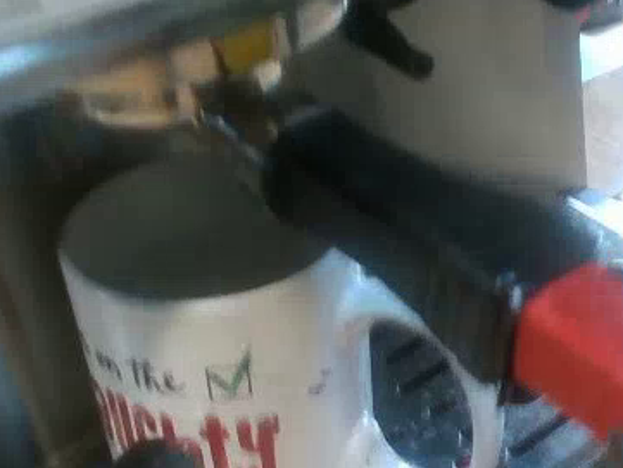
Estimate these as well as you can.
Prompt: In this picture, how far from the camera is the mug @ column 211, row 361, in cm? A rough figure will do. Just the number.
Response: 25

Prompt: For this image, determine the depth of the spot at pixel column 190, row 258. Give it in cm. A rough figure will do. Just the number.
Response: 26

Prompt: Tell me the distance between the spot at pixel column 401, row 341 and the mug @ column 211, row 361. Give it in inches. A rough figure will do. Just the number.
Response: 5

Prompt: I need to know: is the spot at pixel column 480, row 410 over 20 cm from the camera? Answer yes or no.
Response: Yes.

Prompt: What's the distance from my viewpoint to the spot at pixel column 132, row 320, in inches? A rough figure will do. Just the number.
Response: 10

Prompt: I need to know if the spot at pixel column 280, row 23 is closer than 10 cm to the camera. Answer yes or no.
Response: No.

